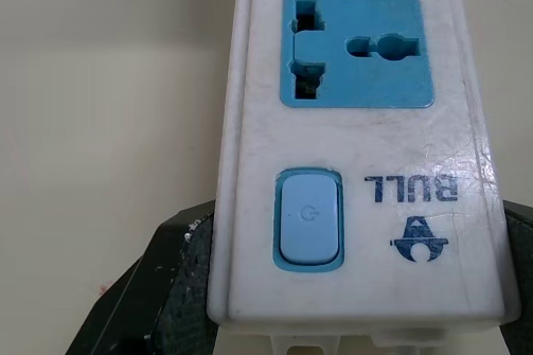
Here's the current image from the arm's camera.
<question>Before I go further, how long is the blue switch?</question>
<answer>18 mm.</answer>
<question>What's the actual width across the blue switch?</question>
<answer>11 mm.</answer>
